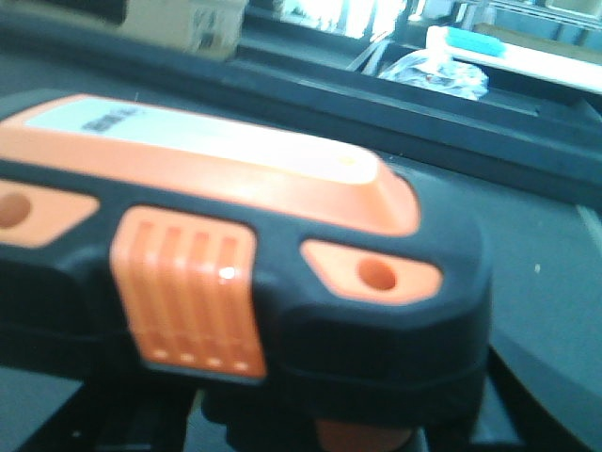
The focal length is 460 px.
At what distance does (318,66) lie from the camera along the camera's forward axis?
1014 mm

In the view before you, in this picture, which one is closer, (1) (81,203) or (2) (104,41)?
(1) (81,203)

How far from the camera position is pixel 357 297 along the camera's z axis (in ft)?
0.203

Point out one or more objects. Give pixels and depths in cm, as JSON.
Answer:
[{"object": "printed cardboard box", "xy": [179, 21], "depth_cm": 80.1}]

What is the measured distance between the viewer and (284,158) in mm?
86

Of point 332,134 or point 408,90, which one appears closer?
point 332,134

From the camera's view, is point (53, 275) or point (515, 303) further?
point (515, 303)

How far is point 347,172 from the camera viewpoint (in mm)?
83

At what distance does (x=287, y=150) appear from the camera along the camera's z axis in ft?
0.298

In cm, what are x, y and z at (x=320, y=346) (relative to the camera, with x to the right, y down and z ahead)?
(0.2, 1.8, 6.3)

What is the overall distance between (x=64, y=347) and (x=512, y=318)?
49.0 cm

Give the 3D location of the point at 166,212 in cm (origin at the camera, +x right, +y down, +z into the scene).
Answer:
(-2.0, 0.0, 6.7)

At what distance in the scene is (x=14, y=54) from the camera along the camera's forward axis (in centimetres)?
87.1

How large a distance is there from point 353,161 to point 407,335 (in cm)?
3.8

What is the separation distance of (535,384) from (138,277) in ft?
0.210

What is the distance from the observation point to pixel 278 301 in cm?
6.2

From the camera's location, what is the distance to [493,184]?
75.4 centimetres

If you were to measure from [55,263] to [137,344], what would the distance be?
0.017 metres
